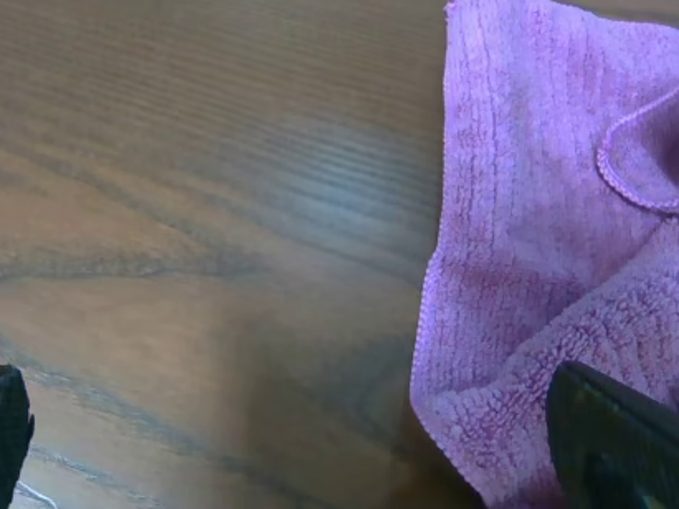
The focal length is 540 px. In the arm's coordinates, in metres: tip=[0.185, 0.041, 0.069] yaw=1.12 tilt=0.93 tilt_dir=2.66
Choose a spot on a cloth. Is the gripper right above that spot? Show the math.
Cloth: pixel (626, 126)
Going straight down, the gripper lands at: (265, 448)
Offset right in the picture ≈ 0.144 m
Offset up in the picture ≈ 0.122 m
Picture right, in the arm's axes = (cos(yaw), sin(yaw)) = (cos(1.12), sin(1.12)) = (0.436, 0.900)
Picture up, in the arm's axes = (-sin(yaw), cos(yaw)) = (-0.900, 0.436)
Move = offset right · picture right + offset up · picture up = 0.144 · (0.436, 0.900) + 0.122 · (-0.900, 0.436) = (-0.047, 0.183) m
New position = tip + move = (0.185, 0.041) + (-0.047, 0.183) = (0.138, 0.224) m
Length of the move = √((-0.047)² + 0.183²) = 0.189 m
Lined up (within 0.02 m)? 0.189 ≥ 0.02, so no
